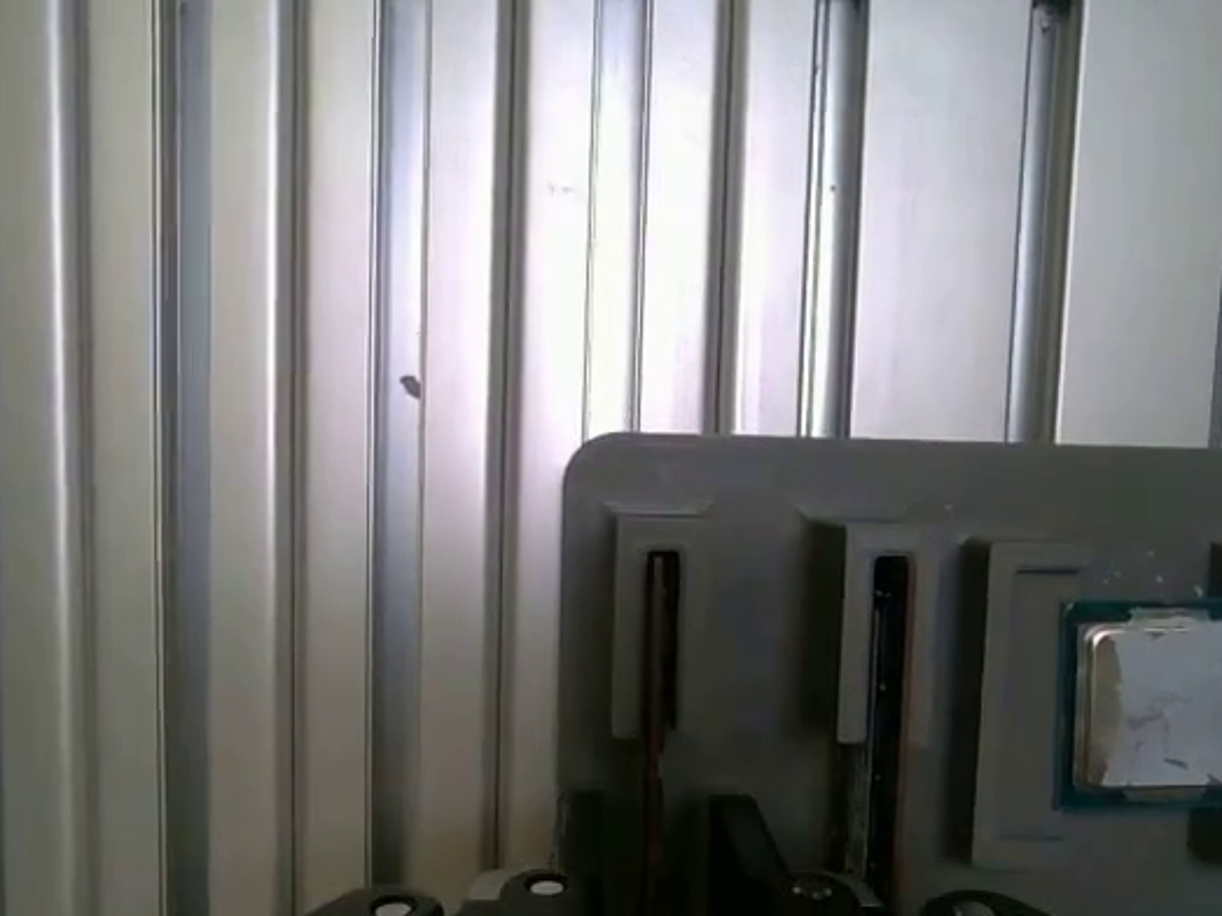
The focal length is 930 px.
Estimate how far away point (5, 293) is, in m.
0.17
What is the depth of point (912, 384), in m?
0.17
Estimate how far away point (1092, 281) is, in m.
0.17
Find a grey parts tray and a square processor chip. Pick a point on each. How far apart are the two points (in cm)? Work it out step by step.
Grey parts tray: at (1005, 536), depth ≈ 16.4 cm
Square processor chip: at (1162, 678), depth ≈ 15.6 cm
Offset in the image plane ≈ 3.4 cm
Depth offset = 16.4 - 15.6 = 0.8 cm
Straight-line distance = √(offset in the image plane² + depth offset²) = √(3.4² + 0.8²) = 3.5 cm
